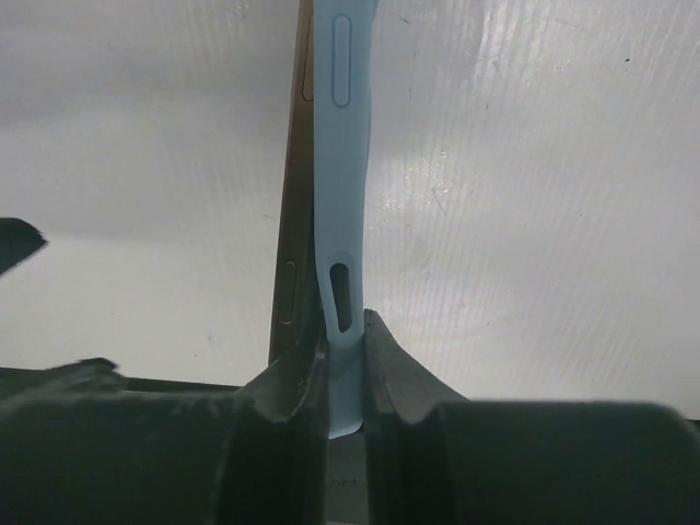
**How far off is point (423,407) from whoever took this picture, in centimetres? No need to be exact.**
7

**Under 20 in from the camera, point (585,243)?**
Yes.

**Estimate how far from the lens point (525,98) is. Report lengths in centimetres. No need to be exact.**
18

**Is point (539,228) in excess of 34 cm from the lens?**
No.

